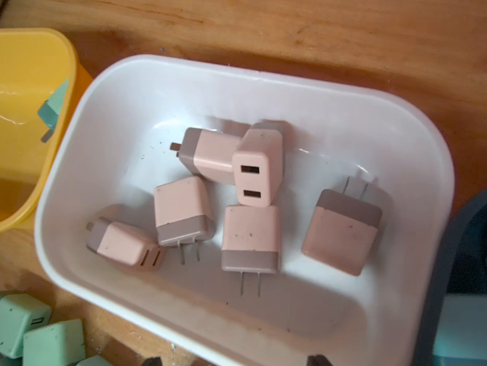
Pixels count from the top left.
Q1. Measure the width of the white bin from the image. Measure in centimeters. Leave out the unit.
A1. 16.0

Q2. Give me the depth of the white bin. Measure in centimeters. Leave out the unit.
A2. 17.4

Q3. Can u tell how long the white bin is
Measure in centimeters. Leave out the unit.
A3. 24.3

